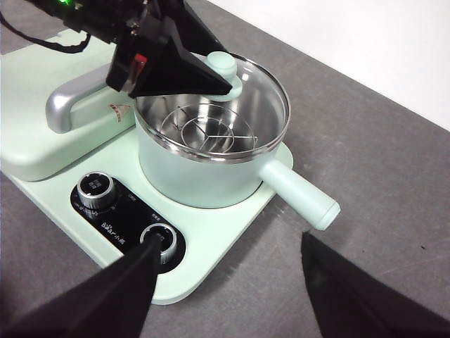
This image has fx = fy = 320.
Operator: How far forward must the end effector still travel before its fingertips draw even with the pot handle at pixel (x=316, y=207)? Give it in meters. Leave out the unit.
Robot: 0.154
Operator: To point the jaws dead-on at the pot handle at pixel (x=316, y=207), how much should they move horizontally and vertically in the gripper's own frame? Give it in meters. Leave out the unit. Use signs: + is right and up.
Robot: +0.078, -0.067
